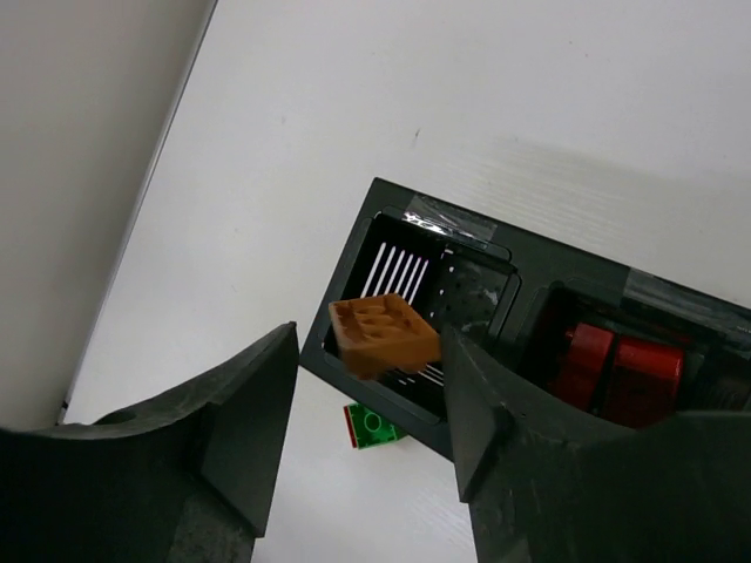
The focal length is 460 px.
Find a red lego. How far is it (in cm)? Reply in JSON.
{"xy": [648, 368], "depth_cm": 24.3}
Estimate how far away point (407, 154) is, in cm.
37.5
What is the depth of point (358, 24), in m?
0.414
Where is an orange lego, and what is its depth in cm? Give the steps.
Location: (381, 334)
Edges: (338, 342), (430, 327)
Apparent span = √((430 - 338)² + (342 - 327)²) = 93 px
Actual span ≈ 3.2 cm
Depth = focal length × actual span / apparent span = 460 × 3.2 / 93 = 15.8 cm
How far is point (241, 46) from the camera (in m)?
0.479
